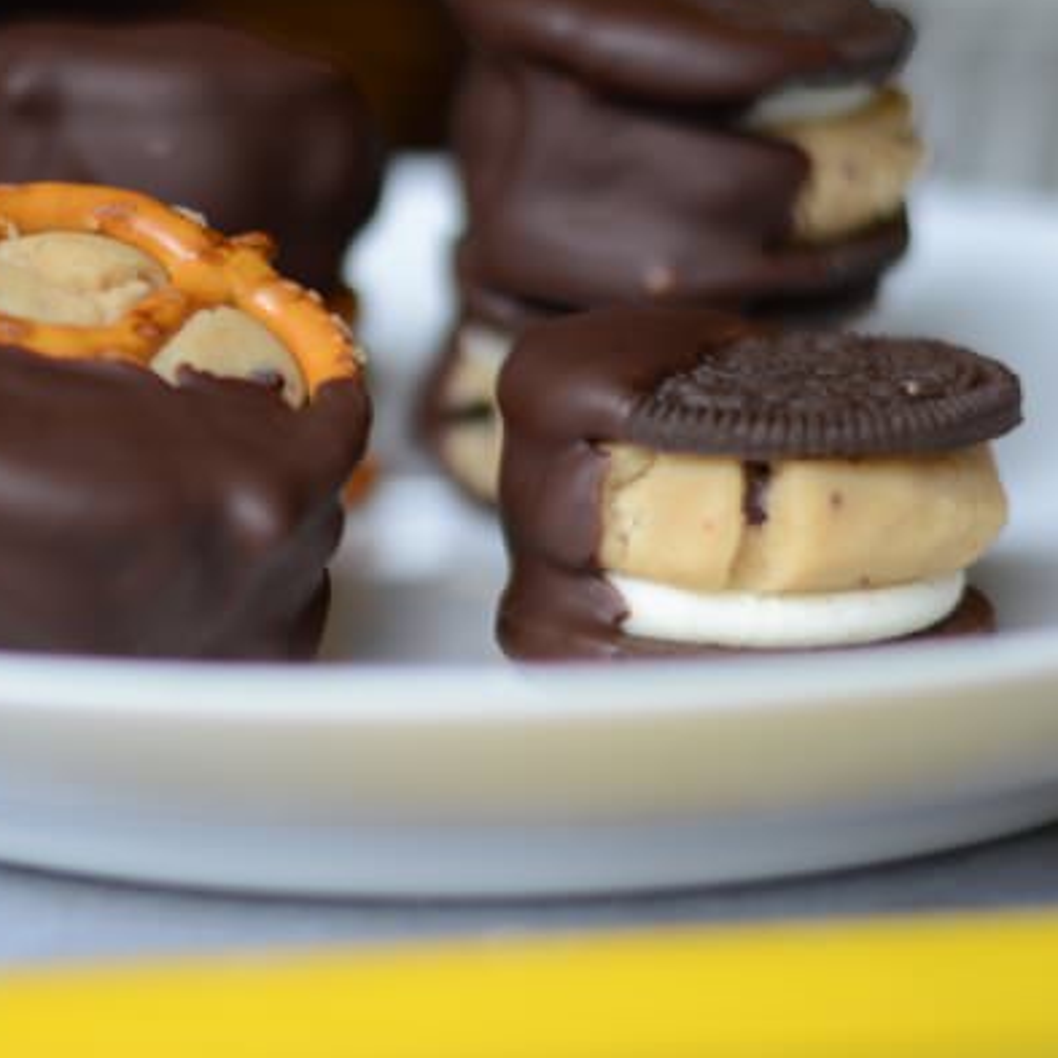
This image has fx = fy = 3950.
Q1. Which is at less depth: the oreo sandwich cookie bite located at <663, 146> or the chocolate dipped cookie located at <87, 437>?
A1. the chocolate dipped cookie

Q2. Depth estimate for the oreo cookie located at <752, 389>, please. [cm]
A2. 34.8 cm

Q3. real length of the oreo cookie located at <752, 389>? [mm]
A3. 46 mm

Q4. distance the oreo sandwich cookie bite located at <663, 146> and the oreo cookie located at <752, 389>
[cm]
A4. 5.5 cm

